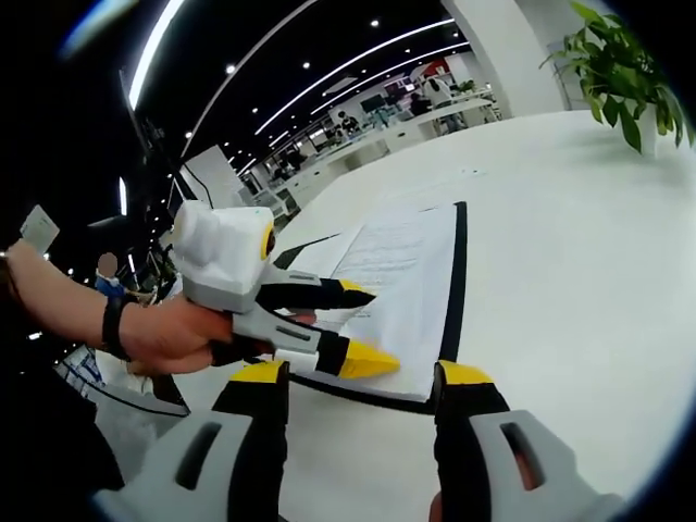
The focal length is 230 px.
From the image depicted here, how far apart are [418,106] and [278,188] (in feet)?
10.069

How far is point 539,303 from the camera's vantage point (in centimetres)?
15.3

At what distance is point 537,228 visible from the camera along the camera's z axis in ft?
0.701

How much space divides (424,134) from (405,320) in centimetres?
244.1

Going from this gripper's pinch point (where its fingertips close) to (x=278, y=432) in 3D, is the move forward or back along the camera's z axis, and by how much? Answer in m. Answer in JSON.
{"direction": "back", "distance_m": 0.060}

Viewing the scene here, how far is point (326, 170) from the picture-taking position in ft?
8.392

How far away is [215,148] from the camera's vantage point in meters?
3.902

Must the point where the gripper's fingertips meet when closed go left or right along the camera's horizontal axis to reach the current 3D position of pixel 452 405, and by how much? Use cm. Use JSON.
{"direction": "right", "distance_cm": 3.1}

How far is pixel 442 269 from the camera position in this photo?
0.806 ft

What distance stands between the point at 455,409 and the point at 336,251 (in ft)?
1.234

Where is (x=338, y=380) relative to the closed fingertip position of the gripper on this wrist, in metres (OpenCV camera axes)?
(-0.020, 0.043, 0.070)

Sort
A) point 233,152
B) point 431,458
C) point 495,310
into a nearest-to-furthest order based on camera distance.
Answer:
point 431,458
point 495,310
point 233,152

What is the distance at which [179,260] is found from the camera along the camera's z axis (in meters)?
0.131

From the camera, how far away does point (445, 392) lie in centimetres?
7.6

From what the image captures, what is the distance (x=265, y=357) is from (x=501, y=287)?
0.299 m

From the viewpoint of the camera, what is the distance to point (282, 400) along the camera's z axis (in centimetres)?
7.4

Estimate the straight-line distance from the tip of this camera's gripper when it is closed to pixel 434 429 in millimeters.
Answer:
77

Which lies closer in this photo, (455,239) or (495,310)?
(495,310)

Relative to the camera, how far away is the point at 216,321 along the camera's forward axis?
14.9 cm

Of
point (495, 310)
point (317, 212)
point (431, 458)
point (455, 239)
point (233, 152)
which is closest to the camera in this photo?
point (431, 458)

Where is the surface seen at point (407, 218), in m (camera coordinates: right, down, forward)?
(0.088, -0.084, 0.385)

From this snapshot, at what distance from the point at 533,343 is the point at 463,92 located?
575.2cm

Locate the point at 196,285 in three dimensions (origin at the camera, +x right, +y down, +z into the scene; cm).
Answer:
(-11.4, 1.3, 13.5)

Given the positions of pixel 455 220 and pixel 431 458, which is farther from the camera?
pixel 455 220

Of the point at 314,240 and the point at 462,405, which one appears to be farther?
the point at 314,240

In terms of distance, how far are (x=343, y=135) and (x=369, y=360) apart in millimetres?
5802

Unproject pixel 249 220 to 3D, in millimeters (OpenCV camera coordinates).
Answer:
(-74, -32, 145)
